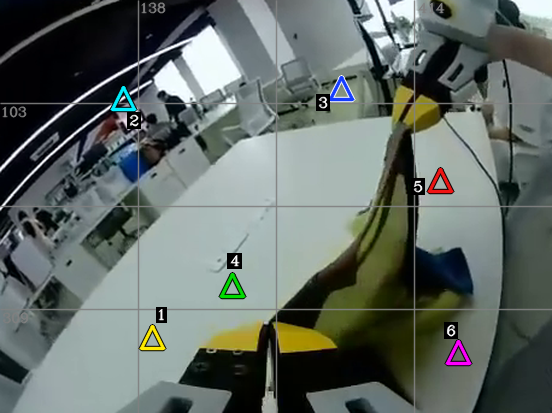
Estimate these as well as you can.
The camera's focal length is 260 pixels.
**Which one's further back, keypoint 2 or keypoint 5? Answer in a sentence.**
Checking keypoint 2 against keypoint 5, the farther from the camera turns out to be keypoint 2.

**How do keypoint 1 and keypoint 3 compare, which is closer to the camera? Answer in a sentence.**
Of keypoint 1 and keypoint 3, the lower depth value goes to keypoint 1.

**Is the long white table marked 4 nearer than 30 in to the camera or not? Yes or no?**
Yes.

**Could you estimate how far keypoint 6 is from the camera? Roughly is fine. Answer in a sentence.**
From where the picture was taken, keypoint 6 is about 9 in away.

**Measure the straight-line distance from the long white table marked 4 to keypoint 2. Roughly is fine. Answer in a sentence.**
distance from the long white table marked 4 to keypoint 2 is roughly 306 in

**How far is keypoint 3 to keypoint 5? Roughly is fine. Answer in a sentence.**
From keypoint 3 to keypoint 5 it is 176 in.

